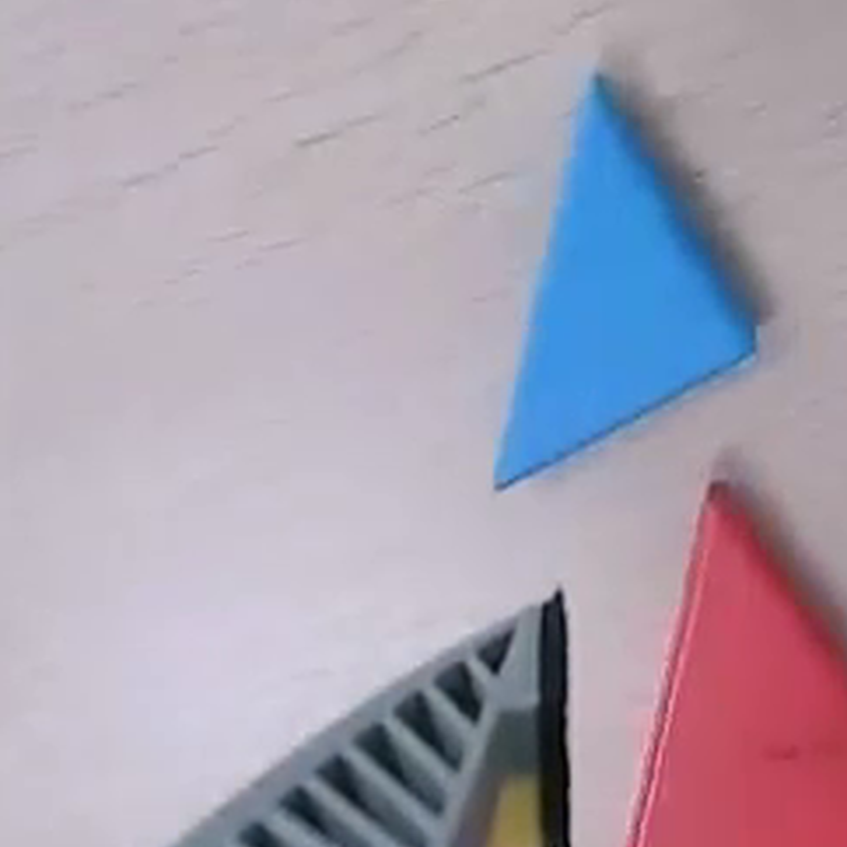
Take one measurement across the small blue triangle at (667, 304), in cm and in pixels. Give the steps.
True size: about 2.5 cm
Endpoints: (538, 276), (757, 324)
Size in pixels = sqrt((757 - 538)^2 + (324 - 276)^2) = 224 px
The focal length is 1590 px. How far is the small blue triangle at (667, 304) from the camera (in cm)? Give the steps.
Distance from the camera = focal length * true size / size in pixels = 1590 * 2.5 / 224 = 17.7 cm
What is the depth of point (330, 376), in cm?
18.2
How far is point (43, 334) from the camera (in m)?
0.183
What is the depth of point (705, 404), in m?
0.181
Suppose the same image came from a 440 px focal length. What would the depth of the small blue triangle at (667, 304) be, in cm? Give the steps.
Distance from the camera = focal length * true size / size in pixels = 440 * 2.5 / 224 = 4.9 cm
